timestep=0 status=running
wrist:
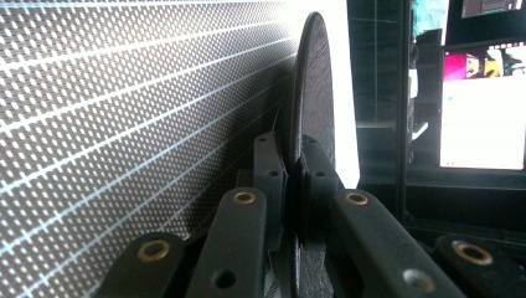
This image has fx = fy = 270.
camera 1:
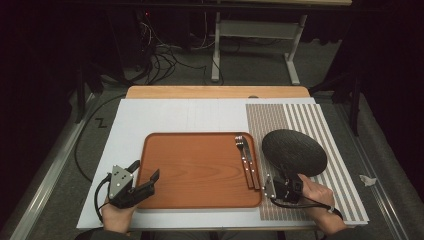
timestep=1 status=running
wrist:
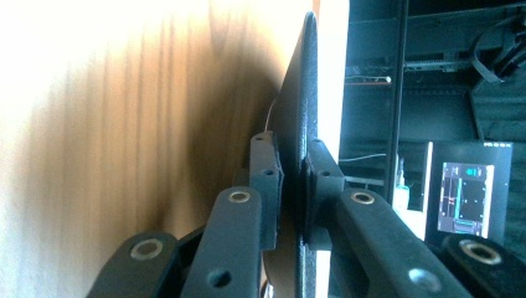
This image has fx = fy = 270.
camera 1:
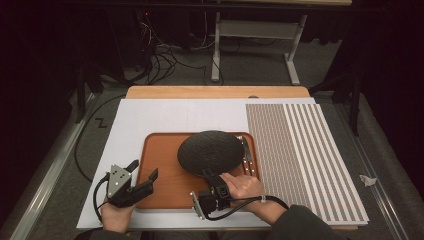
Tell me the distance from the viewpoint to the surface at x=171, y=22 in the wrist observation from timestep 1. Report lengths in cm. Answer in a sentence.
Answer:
The surface at x=171, y=22 in the wrist observation from timestep 1 lies at roughly 13.1 cm from the camera.
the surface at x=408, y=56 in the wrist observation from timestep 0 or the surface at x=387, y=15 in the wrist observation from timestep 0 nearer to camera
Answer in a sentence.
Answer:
From the camera's viewpoint, the closer of the surface at x=408, y=56 in the wrist observation from timestep 0 and the surface at x=387, y=15 in the wrist observation from timestep 0 is the surface at x=408, y=56 in the wrist observation from timestep 0.
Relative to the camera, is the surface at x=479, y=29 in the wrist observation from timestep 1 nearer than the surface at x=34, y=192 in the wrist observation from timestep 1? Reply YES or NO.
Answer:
NO
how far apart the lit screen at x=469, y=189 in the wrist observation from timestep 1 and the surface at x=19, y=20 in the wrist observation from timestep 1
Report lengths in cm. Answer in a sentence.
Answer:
The straight-line distance between the lit screen at x=469, y=189 in the wrist observation from timestep 1 and the surface at x=19, y=20 in the wrist observation from timestep 1 is 178.3 cm.
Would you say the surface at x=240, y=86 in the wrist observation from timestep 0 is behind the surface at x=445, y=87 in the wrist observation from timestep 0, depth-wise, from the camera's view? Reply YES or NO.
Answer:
NO
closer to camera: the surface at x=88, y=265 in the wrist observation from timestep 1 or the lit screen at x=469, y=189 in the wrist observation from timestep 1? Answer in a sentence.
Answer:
Measured from the camera, the closer of the surface at x=88, y=265 in the wrist observation from timestep 1 and the lit screen at x=469, y=189 in the wrist observation from timestep 1 is the surface at x=88, y=265 in the wrist observation from timestep 1.
